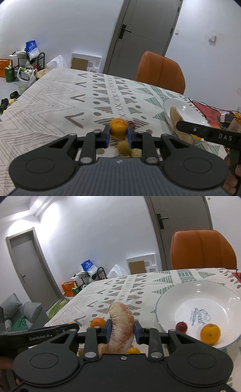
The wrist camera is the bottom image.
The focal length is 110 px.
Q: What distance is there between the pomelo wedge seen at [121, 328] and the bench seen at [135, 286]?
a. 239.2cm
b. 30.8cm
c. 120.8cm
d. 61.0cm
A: b
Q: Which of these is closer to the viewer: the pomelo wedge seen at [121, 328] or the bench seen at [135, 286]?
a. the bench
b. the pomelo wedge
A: b
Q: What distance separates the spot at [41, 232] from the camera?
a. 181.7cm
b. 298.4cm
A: a
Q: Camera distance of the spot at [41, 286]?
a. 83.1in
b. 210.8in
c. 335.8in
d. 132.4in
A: a
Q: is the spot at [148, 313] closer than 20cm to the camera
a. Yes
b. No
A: b
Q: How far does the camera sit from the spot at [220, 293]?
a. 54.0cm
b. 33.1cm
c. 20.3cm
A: c
